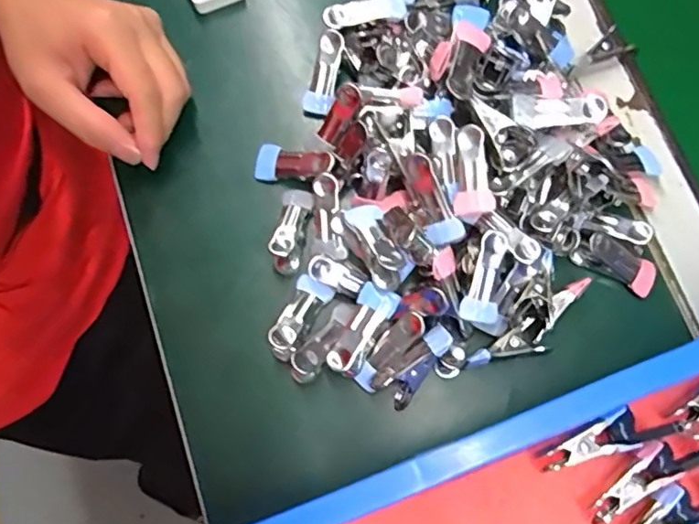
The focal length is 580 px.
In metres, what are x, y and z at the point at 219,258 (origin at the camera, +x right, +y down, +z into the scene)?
(-0.081, -0.002, 0.370)

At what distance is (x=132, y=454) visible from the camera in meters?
0.523

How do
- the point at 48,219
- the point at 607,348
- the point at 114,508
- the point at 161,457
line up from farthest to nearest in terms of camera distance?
the point at 114,508 → the point at 161,457 → the point at 48,219 → the point at 607,348

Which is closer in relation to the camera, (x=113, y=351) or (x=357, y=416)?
(x=357, y=416)

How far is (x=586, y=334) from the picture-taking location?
1.126 ft

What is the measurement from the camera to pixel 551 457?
0.294 meters

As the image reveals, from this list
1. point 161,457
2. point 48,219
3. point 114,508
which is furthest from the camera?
point 114,508

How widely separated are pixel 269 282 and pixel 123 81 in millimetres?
141

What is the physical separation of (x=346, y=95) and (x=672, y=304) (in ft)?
0.764

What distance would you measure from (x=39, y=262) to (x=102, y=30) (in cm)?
17.3

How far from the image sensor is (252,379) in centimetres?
35.6

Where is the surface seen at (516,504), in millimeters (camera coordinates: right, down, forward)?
(87, 126, 295)

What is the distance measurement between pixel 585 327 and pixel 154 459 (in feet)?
1.259

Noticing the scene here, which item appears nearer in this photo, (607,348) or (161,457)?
(607,348)

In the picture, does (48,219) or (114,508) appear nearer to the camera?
(48,219)

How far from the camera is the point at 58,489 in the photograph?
96.5 centimetres

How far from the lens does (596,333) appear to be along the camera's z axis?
343mm

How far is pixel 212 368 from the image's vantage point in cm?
35.6

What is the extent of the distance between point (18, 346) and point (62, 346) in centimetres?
3.3

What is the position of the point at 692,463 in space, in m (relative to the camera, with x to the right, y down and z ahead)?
(0.173, 0.101, 0.282)

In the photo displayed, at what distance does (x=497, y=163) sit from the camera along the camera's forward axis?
329 mm

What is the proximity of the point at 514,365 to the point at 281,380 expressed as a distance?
5.56 inches

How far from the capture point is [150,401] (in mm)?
517
